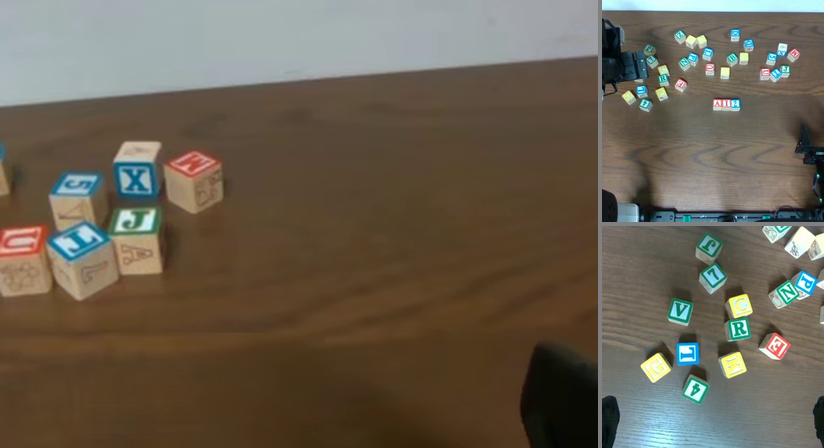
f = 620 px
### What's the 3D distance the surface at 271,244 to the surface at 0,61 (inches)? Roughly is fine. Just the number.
14

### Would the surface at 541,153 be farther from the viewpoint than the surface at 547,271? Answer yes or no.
Yes

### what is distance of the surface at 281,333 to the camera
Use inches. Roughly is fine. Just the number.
13

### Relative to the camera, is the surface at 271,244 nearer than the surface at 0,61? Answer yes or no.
Yes

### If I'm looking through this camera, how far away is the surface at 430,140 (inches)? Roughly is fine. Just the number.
20

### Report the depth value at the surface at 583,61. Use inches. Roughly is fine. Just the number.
26

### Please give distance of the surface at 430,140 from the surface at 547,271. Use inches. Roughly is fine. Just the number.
7

